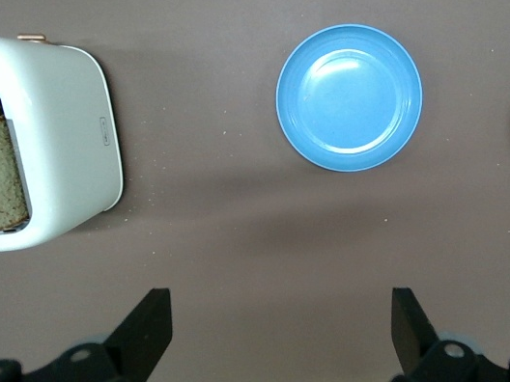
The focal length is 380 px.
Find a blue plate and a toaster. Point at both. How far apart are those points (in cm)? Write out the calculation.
Blue plate: at (350, 96), depth ≈ 51.9 cm
Toaster: at (51, 145), depth ≈ 38.5 cm
Difference across the image ≈ 33.3 cm
Depth difference = 51.9 − 38.5 = 13.4 cm
Straight-line distance = √(difference across the image² + depth difference²) = √(33.3² + 13.4²) = 35.9 cm
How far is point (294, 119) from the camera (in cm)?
51.9
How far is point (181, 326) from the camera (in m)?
0.585
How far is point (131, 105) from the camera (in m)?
0.524
